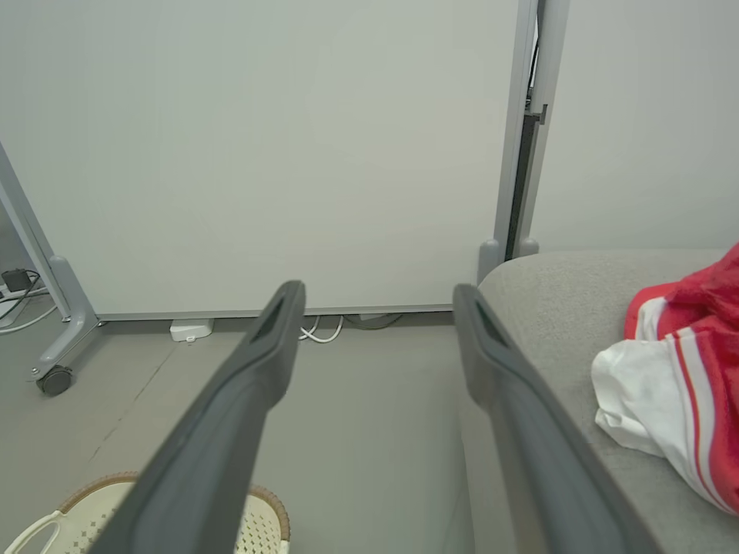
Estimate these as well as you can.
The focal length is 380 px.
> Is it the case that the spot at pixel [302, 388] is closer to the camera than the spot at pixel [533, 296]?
no
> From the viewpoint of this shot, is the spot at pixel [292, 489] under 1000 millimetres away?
yes
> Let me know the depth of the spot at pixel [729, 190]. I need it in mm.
Around 686 millimetres.
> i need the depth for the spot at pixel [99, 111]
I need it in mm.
The spot at pixel [99, 111] sits about 673 millimetres away.
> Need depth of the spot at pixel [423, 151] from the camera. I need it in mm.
686 millimetres, roughly.
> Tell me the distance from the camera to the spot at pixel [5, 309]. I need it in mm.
About 1076 millimetres from the camera.
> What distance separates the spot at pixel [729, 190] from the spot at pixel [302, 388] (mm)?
I'd say 944 millimetres.
